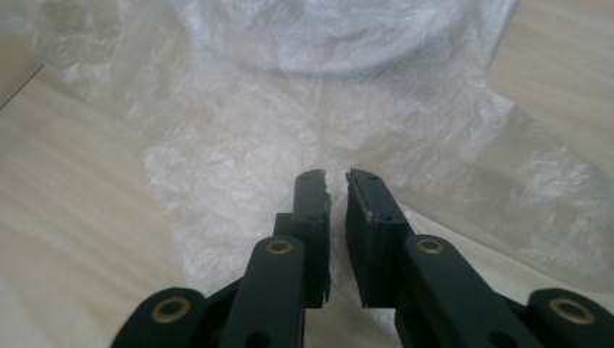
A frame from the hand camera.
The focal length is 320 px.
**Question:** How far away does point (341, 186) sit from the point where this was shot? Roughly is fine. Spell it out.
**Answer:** Four inches

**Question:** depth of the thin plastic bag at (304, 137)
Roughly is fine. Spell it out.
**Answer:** Four inches

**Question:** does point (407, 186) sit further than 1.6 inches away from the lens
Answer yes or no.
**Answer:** Yes

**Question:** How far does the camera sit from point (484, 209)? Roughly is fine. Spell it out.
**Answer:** Five inches

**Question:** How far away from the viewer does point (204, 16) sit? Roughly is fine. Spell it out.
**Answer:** Six inches

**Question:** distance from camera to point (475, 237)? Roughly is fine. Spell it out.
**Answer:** Four inches

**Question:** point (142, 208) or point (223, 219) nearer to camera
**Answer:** Point (223, 219)

